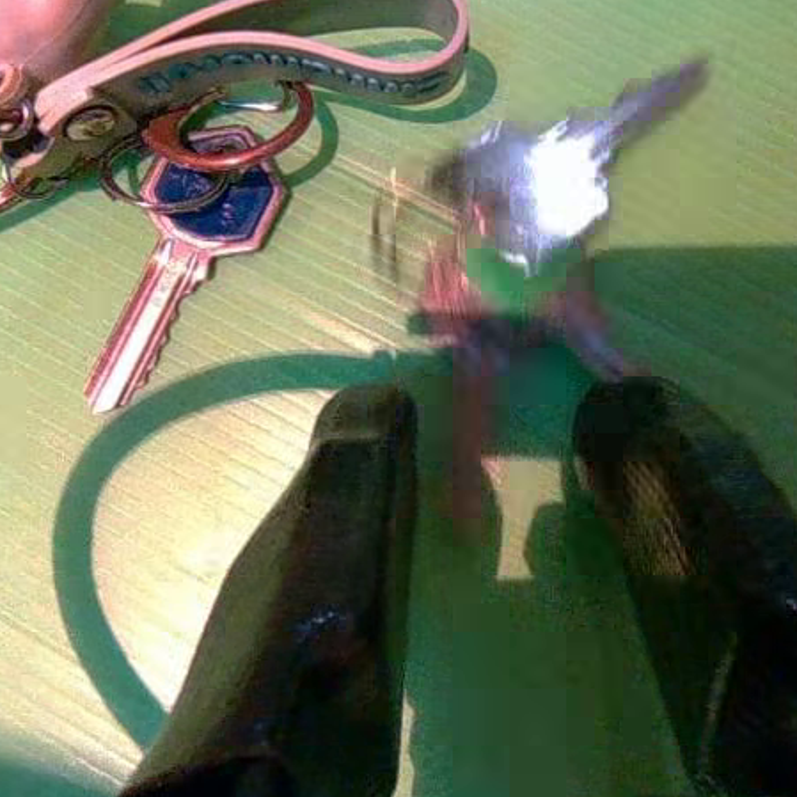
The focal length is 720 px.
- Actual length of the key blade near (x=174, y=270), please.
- 2.9 centimetres
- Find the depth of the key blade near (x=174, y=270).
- 11.2 centimetres
